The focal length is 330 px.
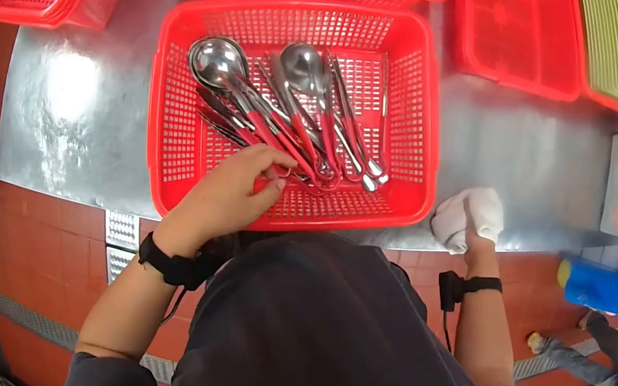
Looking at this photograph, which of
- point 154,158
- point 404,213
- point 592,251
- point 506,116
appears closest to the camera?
point 154,158

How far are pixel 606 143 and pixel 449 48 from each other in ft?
1.908

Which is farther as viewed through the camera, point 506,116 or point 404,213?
point 506,116

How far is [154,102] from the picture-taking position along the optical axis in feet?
1.418

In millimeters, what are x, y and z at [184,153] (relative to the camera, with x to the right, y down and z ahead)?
(-211, -62, 523)

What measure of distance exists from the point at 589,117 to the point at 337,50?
0.712 meters

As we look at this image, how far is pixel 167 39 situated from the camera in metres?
0.421

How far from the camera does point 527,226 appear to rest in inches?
25.40

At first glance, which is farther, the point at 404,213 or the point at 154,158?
the point at 404,213

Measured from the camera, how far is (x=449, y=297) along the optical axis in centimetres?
49.0

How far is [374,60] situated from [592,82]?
530 mm

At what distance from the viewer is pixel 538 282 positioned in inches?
64.07

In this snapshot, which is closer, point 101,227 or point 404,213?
point 404,213

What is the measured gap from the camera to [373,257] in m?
0.386

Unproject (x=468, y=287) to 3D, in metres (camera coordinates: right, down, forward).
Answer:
(0.258, 0.164, 0.482)

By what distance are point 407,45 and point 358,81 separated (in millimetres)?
115

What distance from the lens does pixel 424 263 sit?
1.580 meters

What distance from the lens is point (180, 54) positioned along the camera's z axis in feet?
1.536

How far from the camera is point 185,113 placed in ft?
1.673

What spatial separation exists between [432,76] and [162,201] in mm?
446

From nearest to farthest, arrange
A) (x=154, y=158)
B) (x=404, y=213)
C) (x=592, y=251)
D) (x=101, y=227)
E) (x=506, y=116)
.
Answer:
(x=154, y=158) → (x=404, y=213) → (x=506, y=116) → (x=592, y=251) → (x=101, y=227)

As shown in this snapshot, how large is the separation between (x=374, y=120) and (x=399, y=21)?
0.190 meters

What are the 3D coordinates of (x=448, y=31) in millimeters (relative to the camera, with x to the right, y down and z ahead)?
(286, -333, 573)
